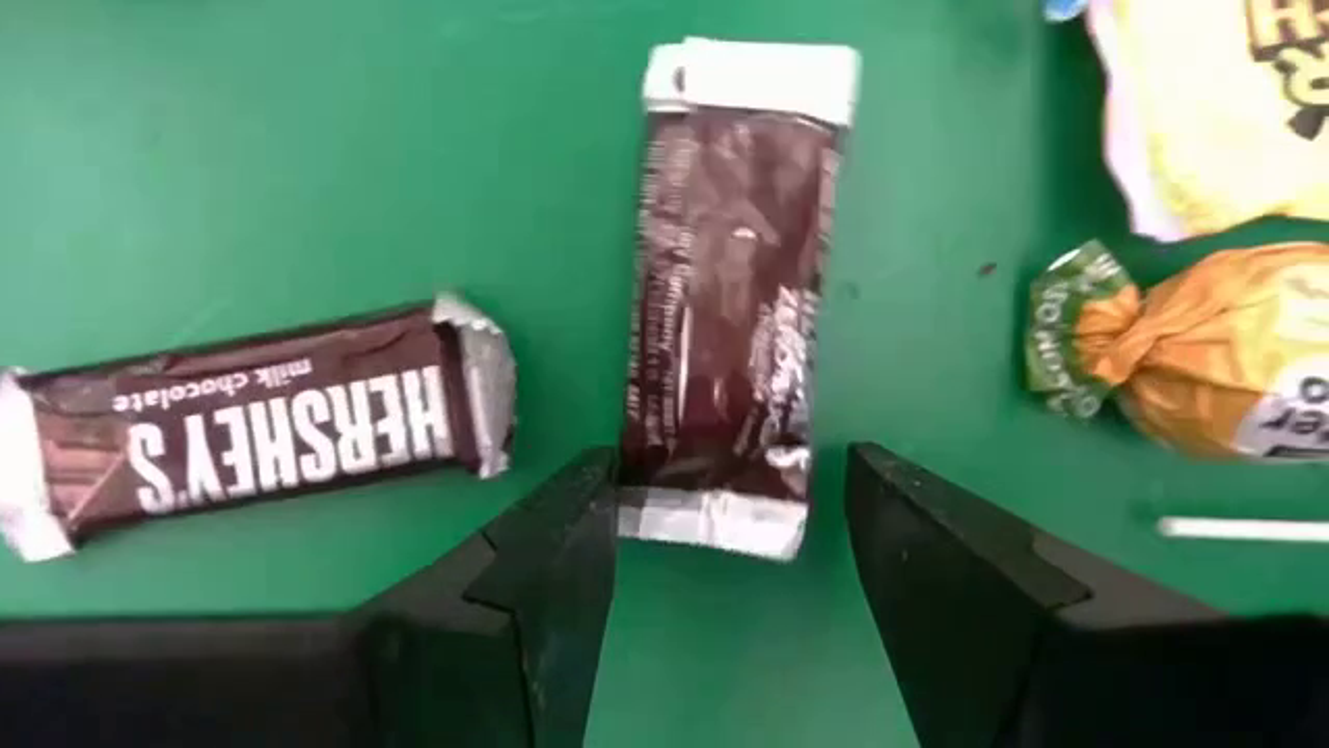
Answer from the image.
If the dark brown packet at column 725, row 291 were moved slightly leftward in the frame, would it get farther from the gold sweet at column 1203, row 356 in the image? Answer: yes
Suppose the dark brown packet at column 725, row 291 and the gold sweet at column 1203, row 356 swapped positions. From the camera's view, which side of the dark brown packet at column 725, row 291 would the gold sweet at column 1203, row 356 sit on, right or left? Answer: left
